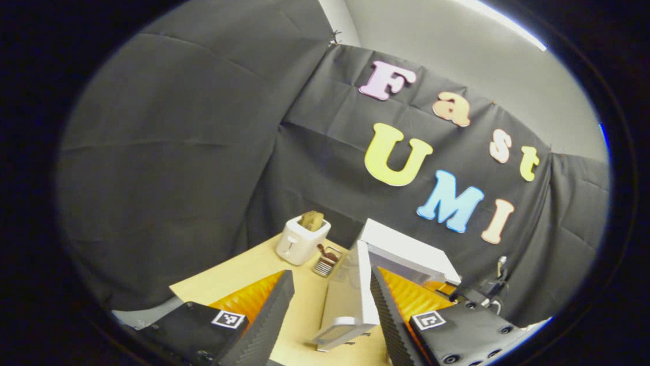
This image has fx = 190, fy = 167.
Question: camera to the surface at <296, 62> distance pls
I need it in centimeters.
Answer: 82.2

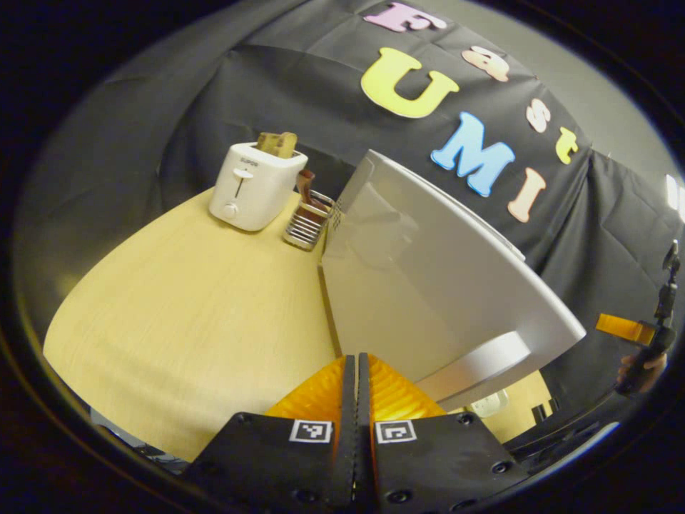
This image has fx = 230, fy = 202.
Question: camera to the surface at <362, 226> distance pls
I need it in centimeters.
Answer: 34.5

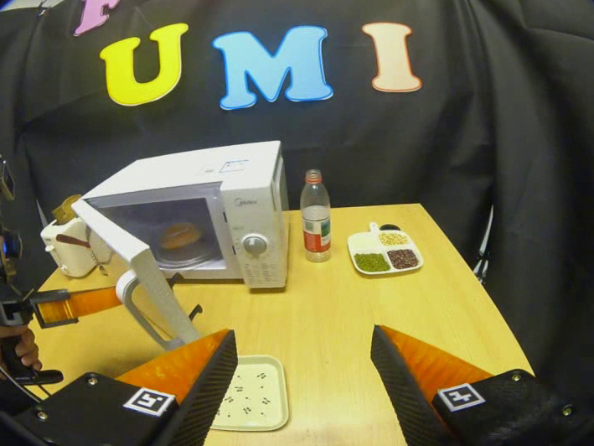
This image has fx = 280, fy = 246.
Question: camera to the surface at <111, 332> distance pls
I need it in centimeters.
Answer: 40.1

